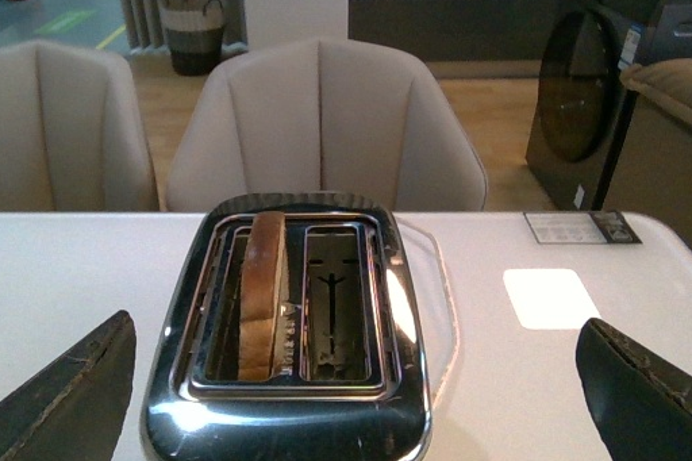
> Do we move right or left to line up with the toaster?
left
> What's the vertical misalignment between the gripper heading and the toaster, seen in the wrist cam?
15.3 centimeters down
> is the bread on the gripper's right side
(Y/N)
N
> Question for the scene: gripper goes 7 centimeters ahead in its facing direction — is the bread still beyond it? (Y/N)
Y
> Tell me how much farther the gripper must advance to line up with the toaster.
10.2 centimeters
